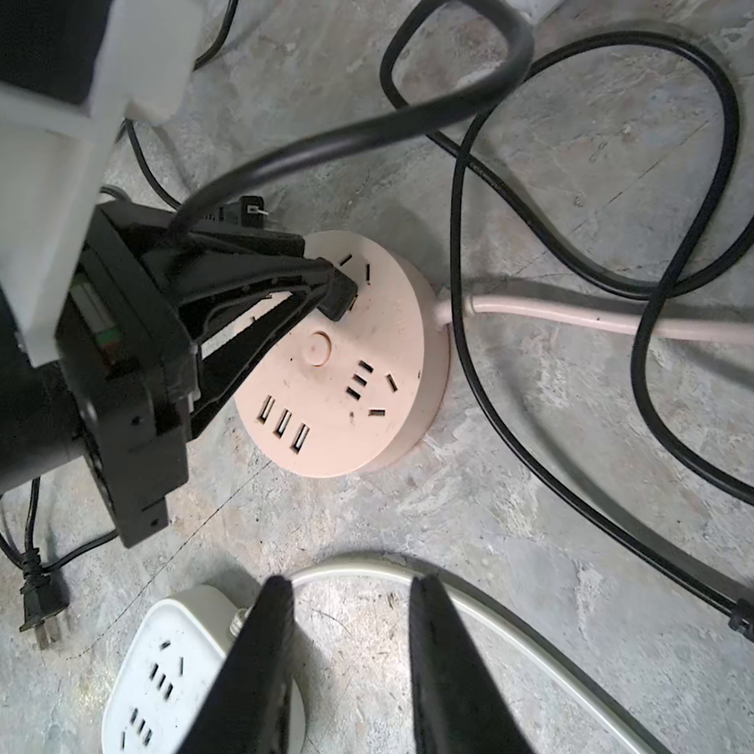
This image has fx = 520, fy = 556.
Query: If the robot clears objects from left to right in the image, which does it pick first, the round socket hub at pixel 347,365 or the white socket block at pixel 169,672?
Result: the white socket block
Query: Which side of the image, right or left, is farther from the white socket block at pixel 169,672?
Result: right
Query: After turning the picture upside down, would the white socket block at pixel 169,672 end up nearer the bottom edge than the round socket hub at pixel 347,365?
Result: no
